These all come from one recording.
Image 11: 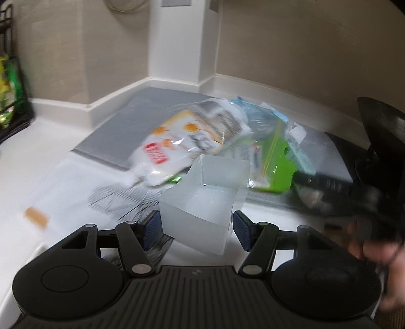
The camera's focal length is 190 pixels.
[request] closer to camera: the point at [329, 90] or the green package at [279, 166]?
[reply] green package at [279, 166]
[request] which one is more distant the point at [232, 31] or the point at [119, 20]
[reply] point at [232, 31]
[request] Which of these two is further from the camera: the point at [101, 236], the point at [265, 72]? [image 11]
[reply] point at [265, 72]
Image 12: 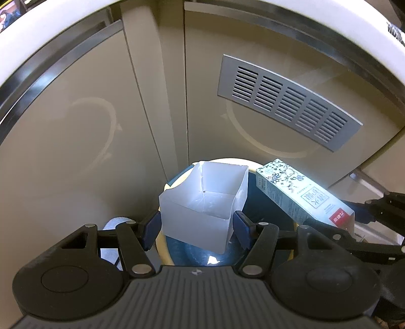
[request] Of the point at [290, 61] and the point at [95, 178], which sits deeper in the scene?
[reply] point at [95, 178]
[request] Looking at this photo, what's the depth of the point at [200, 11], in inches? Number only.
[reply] 7.1
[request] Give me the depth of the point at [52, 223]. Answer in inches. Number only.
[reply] 7.8
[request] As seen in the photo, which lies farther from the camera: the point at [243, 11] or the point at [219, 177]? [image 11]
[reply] point at [243, 11]
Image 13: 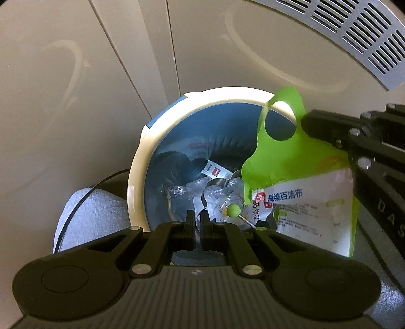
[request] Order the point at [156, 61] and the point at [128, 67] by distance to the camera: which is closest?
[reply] point at [128, 67]
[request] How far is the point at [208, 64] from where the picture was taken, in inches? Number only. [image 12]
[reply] 10.1
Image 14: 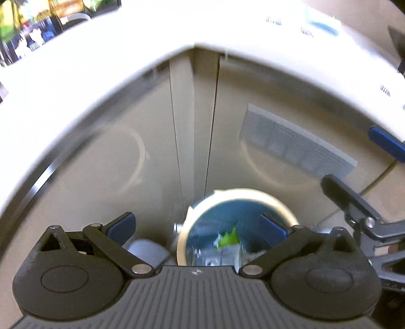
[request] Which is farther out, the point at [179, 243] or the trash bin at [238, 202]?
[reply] trash bin at [238, 202]
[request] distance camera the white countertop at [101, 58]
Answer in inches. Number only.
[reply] 5.3
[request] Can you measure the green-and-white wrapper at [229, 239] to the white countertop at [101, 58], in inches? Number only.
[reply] 21.5
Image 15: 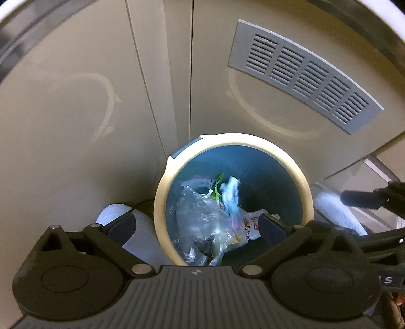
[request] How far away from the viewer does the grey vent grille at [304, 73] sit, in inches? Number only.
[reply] 7.9
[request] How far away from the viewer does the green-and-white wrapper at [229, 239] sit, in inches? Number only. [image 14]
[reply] 21.4
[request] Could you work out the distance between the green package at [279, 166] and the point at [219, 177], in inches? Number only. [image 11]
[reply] 4.7
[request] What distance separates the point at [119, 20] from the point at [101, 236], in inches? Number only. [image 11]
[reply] 17.0
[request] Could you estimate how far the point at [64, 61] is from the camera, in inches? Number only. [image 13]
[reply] 5.1
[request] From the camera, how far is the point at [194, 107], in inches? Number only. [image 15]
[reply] 15.2
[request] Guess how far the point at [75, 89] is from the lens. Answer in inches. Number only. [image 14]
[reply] 5.0
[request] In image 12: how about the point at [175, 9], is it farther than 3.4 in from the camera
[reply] Yes.
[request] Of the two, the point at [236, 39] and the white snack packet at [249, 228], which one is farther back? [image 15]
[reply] white snack packet at [249, 228]
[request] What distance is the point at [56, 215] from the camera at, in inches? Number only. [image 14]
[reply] 6.6
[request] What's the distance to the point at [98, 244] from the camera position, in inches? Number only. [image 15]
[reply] 2.9
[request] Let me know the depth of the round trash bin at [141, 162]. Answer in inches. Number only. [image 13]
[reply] 8.6
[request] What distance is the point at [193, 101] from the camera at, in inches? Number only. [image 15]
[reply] 14.6
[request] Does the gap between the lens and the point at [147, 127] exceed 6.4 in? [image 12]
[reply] Yes.
